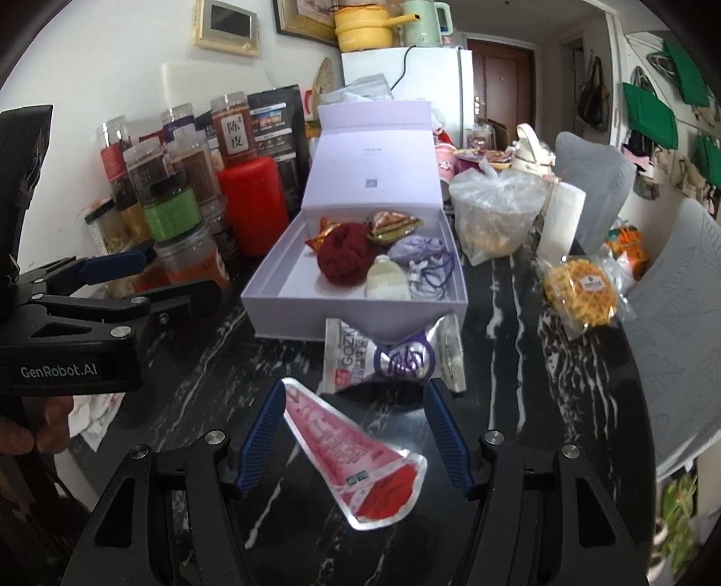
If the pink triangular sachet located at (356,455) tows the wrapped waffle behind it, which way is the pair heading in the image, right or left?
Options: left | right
left
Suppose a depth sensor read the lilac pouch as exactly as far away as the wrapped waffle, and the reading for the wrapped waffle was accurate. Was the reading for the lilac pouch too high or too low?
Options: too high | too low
too low
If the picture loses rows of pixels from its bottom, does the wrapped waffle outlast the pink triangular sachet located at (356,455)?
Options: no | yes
yes
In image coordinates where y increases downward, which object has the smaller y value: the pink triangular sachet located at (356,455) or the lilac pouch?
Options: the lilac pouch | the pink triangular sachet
the lilac pouch
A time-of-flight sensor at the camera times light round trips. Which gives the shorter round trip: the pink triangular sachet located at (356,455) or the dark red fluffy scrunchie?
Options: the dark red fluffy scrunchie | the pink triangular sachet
the pink triangular sachet
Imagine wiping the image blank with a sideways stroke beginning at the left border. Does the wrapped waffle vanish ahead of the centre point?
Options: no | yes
no
